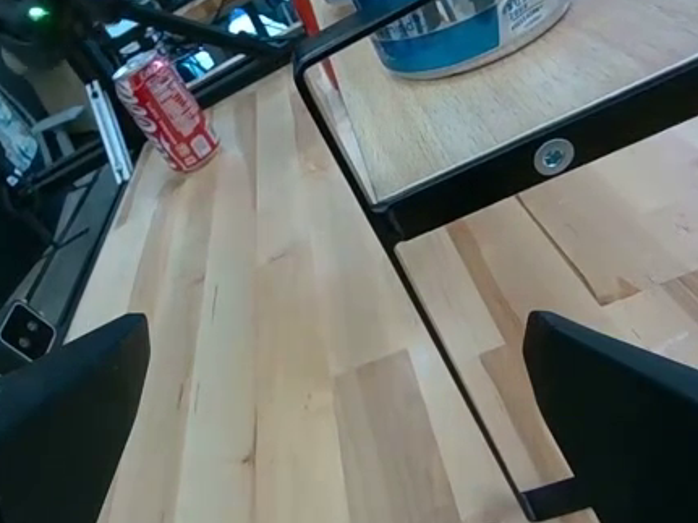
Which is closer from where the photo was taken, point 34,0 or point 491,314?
point 491,314

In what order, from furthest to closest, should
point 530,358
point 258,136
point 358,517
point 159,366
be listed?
point 258,136
point 159,366
point 358,517
point 530,358

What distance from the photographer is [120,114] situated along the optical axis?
742mm

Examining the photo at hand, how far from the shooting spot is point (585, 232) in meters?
0.286

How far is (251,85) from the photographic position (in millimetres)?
723

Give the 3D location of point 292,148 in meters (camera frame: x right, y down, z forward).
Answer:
(-0.057, -0.112, 0.514)

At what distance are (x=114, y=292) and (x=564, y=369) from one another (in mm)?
443

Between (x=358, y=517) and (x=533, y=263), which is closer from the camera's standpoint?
(x=358, y=517)

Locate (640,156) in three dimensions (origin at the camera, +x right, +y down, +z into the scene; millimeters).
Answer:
(162, -59, 308)

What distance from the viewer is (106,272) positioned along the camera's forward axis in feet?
1.641

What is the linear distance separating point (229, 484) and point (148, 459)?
0.066 meters

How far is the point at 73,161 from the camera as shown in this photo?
2.617ft

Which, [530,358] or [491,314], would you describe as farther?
[491,314]

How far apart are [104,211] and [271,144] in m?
0.258

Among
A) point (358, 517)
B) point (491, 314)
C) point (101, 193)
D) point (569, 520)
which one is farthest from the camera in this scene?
point (101, 193)

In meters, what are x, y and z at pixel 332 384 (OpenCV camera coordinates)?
(-0.009, 0.066, 0.284)

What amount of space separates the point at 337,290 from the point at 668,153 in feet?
0.656

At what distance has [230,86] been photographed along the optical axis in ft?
2.419

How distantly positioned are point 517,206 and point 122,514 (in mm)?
284

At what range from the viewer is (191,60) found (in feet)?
2.480

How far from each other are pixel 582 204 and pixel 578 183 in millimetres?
19

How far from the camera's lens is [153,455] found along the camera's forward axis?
29.8cm

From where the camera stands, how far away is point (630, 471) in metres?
0.082
